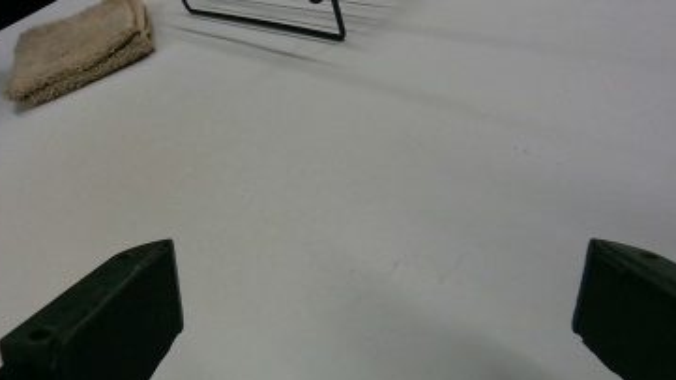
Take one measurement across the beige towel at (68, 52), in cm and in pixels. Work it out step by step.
Physical span ≈ 12.8 cm
Opposite edges: (9, 76), (148, 21)
Span in the image = sqrt((148 - 9)^2 + (76 - 21)^2) = 149 px
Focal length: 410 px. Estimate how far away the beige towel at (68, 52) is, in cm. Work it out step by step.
Depth = focal length * physical span / span in the image = 410 * 12.8 / 149 = 35.2 cm
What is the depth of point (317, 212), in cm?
18.8
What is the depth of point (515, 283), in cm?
14.5
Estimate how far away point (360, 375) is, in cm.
13.7
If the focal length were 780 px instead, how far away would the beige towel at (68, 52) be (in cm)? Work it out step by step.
Depth = focal length * physical span / span in the image = 780 * 12.8 / 149 = 67.0 cm
